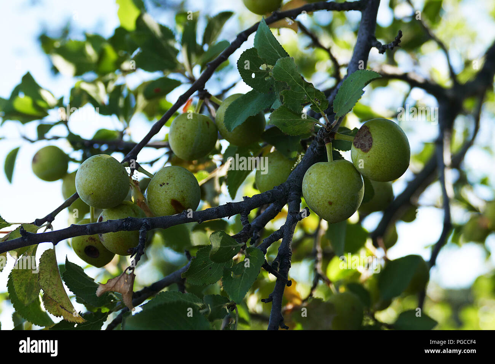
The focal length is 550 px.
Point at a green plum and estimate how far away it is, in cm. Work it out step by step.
Pixel: (380, 150)
Opposite edges: (371, 118), (389, 181)
Apparent span = √((389 - 371)² + (181 - 118)²) = 66 px
Physical span ≈ 3.5 cm
Depth = focal length · physical span / apparent span = 550 · 3.5 / 66 = 29.2 cm
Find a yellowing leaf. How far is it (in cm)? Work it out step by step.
Pixel: (55, 289)
Opposite edges: (42, 254), (67, 320)
Apparent span = √((67 - 42)² + (320 - 254)²) = 71 px
Physical span ≈ 3.9 cm
Depth = focal length · physical span / apparent span = 550 · 3.9 / 71 = 30.2 cm
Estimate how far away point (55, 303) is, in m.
0.31
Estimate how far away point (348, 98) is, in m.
0.30
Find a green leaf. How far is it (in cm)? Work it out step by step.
Pixel: (168, 318)
Opposite edges: (125, 319), (204, 316)
Apparent span = √((204 - 125)² + (319 - 316)²) = 79 px
Physical span ≈ 3.6 cm
Depth = focal length · physical span / apparent span = 550 · 3.6 / 79 = 25.1 cm
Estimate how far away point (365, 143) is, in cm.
30.5
